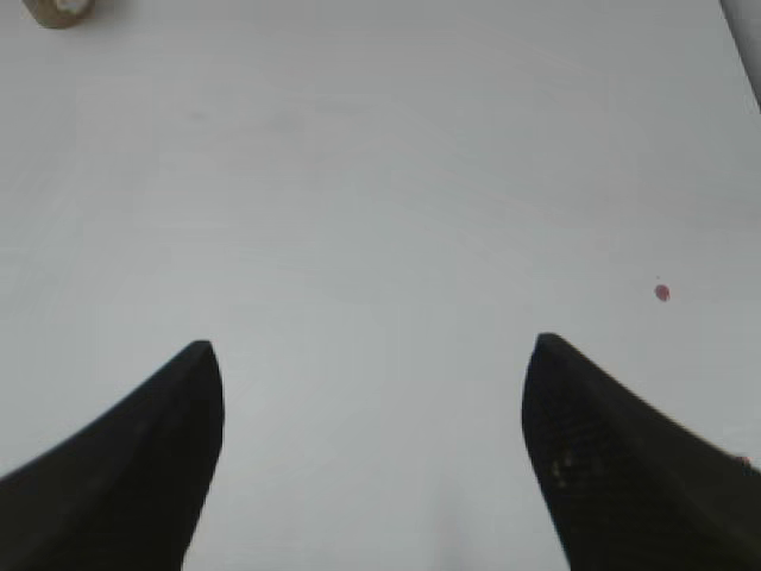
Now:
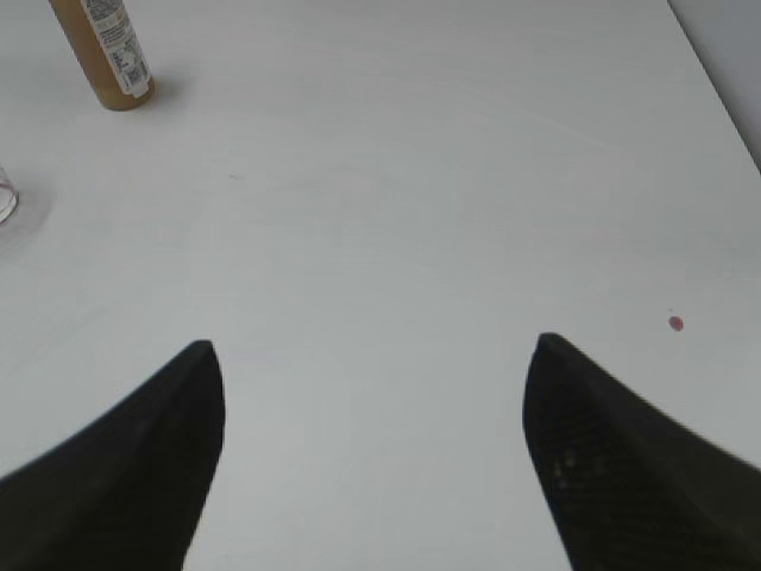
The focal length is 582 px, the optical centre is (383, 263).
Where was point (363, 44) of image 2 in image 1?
out of view
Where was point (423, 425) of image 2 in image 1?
[396, 402]
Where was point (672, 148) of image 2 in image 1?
[675, 90]
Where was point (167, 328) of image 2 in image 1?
[120, 293]
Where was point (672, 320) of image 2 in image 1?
[658, 289]
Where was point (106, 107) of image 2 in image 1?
[40, 24]
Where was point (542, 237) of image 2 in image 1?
[529, 193]
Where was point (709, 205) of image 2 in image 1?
[709, 159]
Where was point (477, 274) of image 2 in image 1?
[457, 235]
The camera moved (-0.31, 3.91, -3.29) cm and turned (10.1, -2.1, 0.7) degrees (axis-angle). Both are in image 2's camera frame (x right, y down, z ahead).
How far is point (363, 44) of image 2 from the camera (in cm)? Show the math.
In image 1: out of view, so can't triangulate
Depth by eye ~ 55.9 cm
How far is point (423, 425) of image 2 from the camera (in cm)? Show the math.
In image 1: (396, 402)
Lens distortion: small
Corrected for the turn = (396, 402) rotated by (-10.1, 2.1, -0.7) degrees = (421, 516)
Parallax in y = 516 - 425 = 91 px
Pixels from centre = 516 - 263 = 253 px
Depth = (focal length * move down - pixels from centre * move ahead) / parallax = (582 * 3.91 - 253 * (-3.29)) / 91 = (2275.62 - (-832.37)) / 91 = 3107.99 / 91 = 34.2 cm
